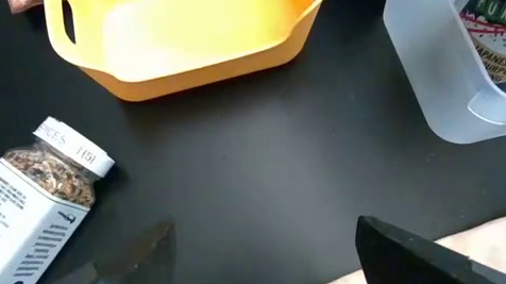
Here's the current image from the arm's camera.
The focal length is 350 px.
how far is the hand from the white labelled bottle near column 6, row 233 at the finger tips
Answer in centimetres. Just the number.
14.0

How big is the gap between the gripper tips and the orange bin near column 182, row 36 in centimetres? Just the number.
18.4

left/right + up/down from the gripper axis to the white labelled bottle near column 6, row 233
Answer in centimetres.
12.5 left, then 3.2 down

